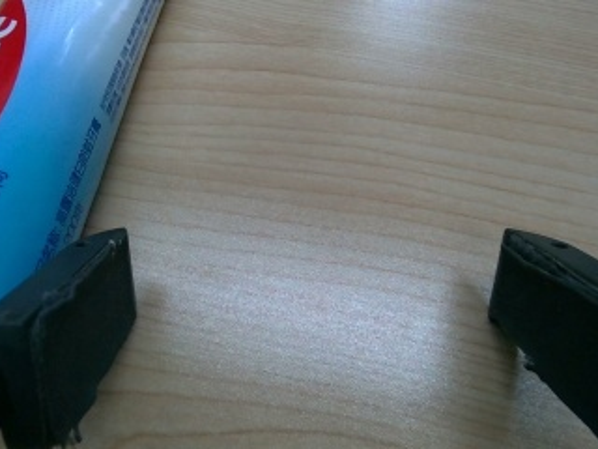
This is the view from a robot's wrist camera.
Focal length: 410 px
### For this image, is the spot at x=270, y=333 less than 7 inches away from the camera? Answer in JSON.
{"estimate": true}

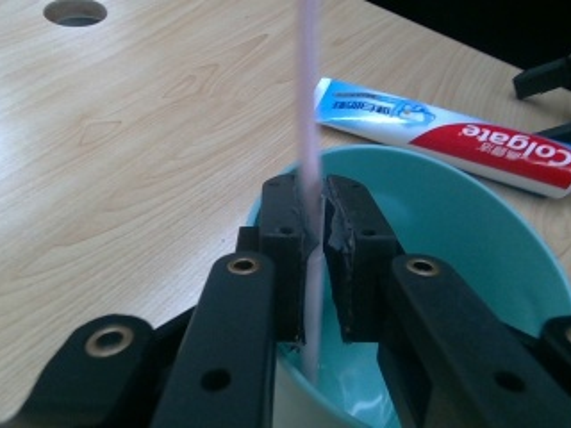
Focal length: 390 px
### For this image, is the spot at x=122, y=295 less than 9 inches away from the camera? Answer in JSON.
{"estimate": true}

